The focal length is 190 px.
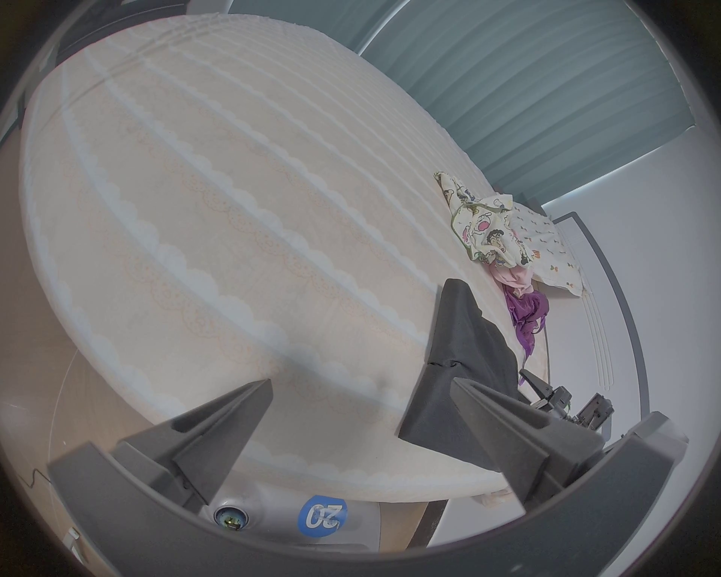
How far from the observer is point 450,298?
0.229m

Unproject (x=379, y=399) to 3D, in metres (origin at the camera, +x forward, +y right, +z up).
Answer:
(0.156, 0.018, -0.098)

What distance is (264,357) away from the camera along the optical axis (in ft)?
0.386

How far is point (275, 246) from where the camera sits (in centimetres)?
14.6

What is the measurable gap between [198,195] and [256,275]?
3.35 inches

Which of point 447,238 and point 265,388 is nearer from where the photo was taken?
point 265,388

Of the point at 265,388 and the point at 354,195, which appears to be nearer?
the point at 265,388

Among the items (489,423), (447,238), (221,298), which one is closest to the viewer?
(489,423)

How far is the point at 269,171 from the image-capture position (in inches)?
6.35

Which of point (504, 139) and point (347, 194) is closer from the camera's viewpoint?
point (347, 194)

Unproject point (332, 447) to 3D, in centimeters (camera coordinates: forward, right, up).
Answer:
(12.1, -2.0, -12.1)

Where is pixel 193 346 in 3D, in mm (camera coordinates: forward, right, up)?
(94, -101, -36)

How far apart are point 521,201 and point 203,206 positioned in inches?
77.37

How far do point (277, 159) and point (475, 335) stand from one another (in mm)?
310

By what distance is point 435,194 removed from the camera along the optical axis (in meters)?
0.367

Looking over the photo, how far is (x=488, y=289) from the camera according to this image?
1.259ft

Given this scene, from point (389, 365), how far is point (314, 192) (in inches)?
7.32

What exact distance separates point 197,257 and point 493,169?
181.0 cm

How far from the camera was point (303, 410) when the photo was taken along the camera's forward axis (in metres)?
0.120

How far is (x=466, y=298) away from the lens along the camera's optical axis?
9.15 inches

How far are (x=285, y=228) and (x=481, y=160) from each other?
5.531 feet

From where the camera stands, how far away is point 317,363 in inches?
5.41

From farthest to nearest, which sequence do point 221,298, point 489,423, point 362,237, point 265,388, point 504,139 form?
1. point 504,139
2. point 362,237
3. point 221,298
4. point 265,388
5. point 489,423
